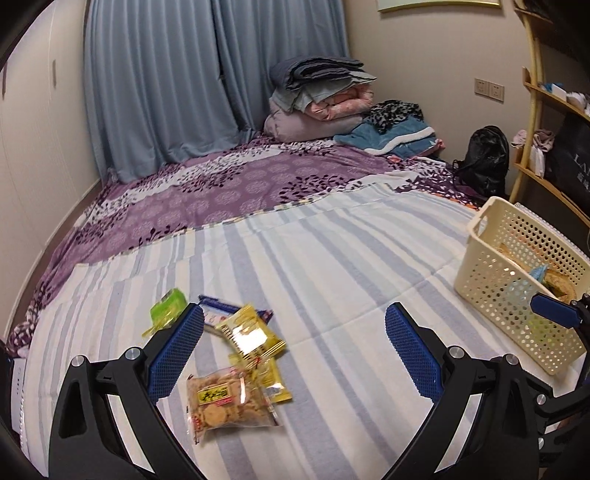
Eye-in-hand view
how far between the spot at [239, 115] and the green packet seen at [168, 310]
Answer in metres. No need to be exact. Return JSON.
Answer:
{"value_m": 1.31}
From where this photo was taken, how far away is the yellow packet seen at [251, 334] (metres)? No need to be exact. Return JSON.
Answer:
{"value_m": 0.23}
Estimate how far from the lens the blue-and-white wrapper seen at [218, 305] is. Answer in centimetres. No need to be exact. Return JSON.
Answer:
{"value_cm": 29}
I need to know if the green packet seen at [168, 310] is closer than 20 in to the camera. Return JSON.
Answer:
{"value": true}
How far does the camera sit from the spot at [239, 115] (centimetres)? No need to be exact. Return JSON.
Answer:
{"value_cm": 123}
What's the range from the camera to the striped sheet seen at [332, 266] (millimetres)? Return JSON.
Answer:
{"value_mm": 354}
